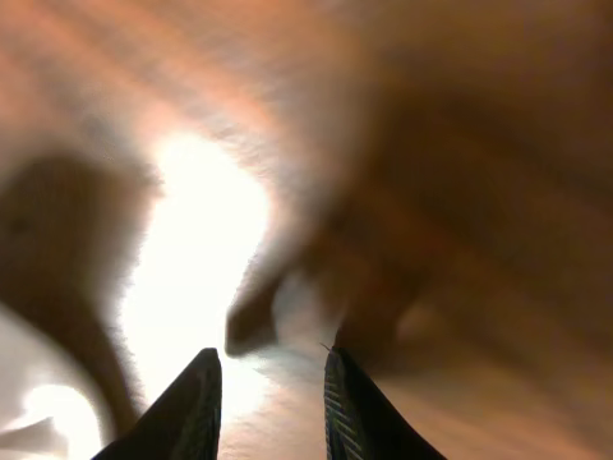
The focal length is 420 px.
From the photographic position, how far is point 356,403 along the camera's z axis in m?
0.070

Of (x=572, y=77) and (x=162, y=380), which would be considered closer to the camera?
(x=572, y=77)

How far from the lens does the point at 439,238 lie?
87mm

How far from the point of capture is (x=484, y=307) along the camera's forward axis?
0.091 meters

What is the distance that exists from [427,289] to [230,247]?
44 millimetres

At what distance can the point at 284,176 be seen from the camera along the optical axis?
3.40 inches

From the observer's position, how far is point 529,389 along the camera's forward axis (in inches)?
3.81

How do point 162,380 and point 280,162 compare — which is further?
point 162,380

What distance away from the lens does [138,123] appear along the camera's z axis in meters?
0.086

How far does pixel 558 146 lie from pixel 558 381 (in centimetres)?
5.2

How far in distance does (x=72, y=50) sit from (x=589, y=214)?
10.8 centimetres

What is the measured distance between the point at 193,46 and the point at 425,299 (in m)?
0.071

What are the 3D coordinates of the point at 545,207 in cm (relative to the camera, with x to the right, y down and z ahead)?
(4.6, -0.4, 8.3)

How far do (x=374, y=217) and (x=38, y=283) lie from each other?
8.8 cm

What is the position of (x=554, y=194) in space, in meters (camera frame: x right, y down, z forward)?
(0.047, -0.007, 0.082)

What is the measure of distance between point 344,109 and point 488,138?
1.07 inches

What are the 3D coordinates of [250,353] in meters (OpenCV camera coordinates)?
(-0.014, 0.031, 0.103)

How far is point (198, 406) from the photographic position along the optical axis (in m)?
0.066

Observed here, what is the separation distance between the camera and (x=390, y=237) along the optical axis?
0.088 metres

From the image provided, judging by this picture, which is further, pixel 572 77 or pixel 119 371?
pixel 119 371

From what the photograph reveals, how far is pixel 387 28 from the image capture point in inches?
2.94
